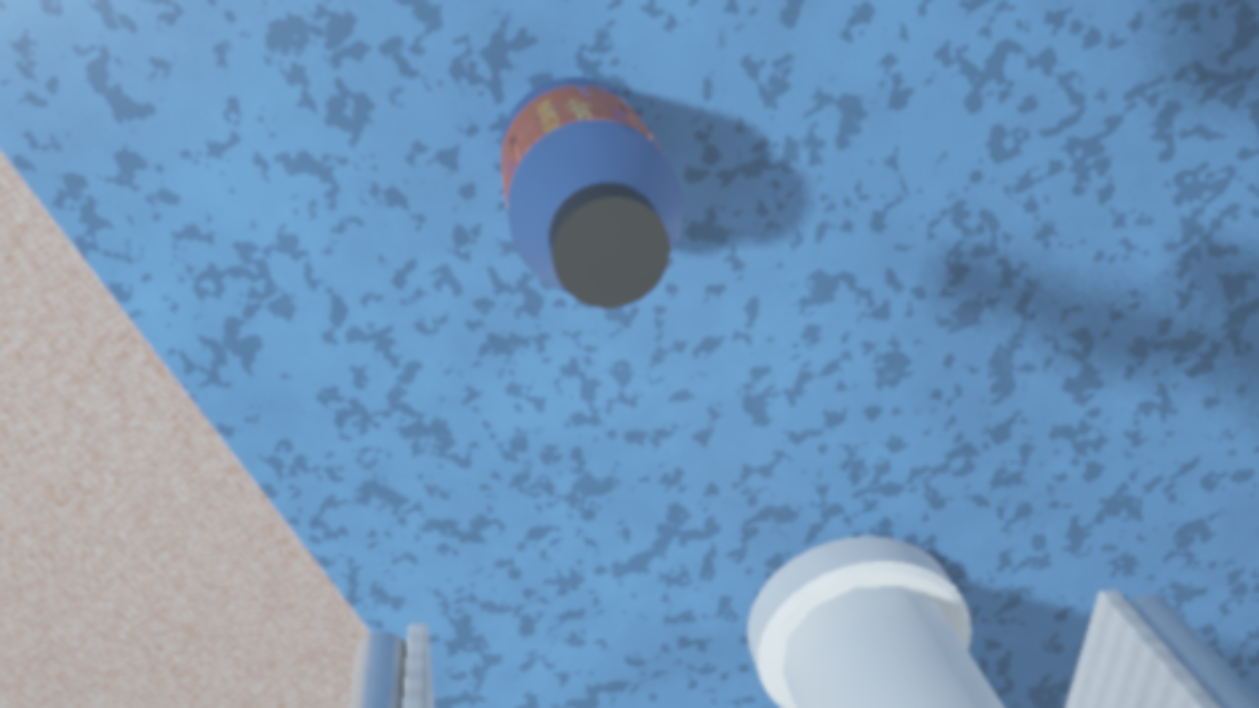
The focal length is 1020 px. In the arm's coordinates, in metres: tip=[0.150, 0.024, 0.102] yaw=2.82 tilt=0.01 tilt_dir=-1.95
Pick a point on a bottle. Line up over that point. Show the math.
Bottle: pixel (589, 192)
Where the gripper would land: (593, 224)
Offset right in the picture ≈ -0.001 m
Offset up in the picture ≈ 0.006 m
Picture right, in the arm's axes = (cos(yaw), sin(yaw)) = (cos(2.82), sin(2.82)) = (-0.949, 0.316)
Picture up, in the arm's axes = (-sin(yaw), cos(yaw)) = (-0.316, -0.949)
Move = offset right · picture right + offset up · picture up = -0.001 · (-0.949, 0.316) + 0.006 · (-0.316, -0.949) = (-0.001, -0.006) m
Target = tip + move = (0.150, 0.024) + (-0.001, -0.006) = (0.149, 0.018) m
Length of the move = √((-0.001)² + (-0.006)²) = 0.006 m
Lined up already (within 0.02 m)? 0.006 < 0.02, so yes
